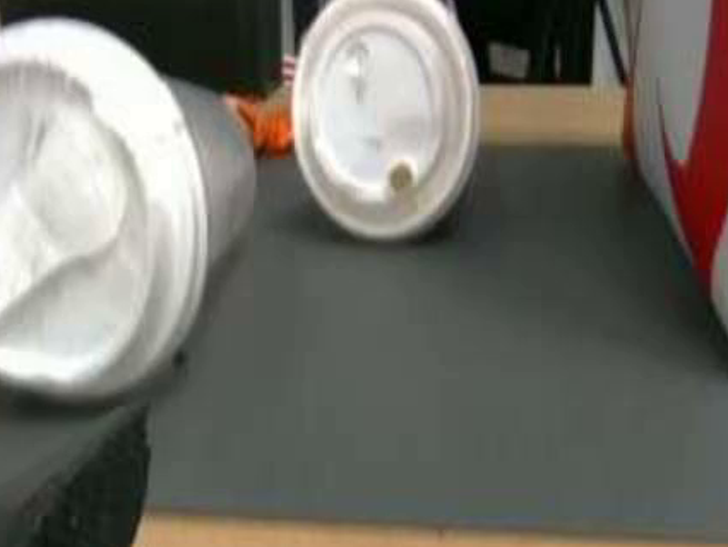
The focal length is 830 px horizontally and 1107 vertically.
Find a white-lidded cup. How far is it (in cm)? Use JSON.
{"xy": [386, 90], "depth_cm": 38.5}
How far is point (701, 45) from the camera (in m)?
0.317
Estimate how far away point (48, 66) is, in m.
0.240
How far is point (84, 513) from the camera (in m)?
0.101
